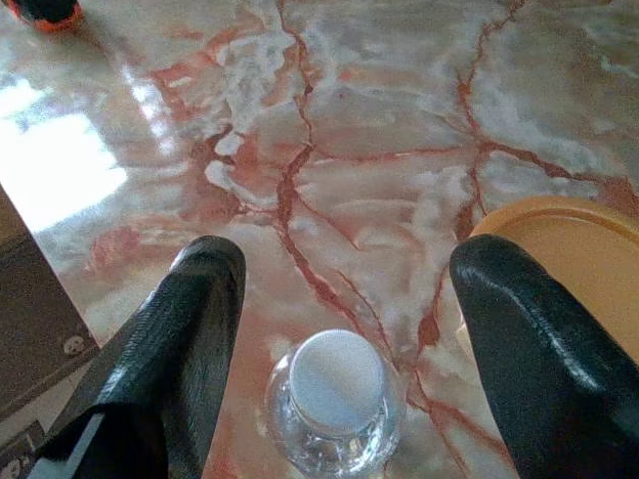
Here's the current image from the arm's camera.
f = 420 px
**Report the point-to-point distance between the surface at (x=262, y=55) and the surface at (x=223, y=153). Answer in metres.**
0.140 metres

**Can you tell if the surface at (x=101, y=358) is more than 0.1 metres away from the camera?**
no

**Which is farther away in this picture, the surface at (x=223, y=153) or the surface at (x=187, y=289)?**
the surface at (x=223, y=153)

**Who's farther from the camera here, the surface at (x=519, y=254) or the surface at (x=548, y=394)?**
the surface at (x=519, y=254)

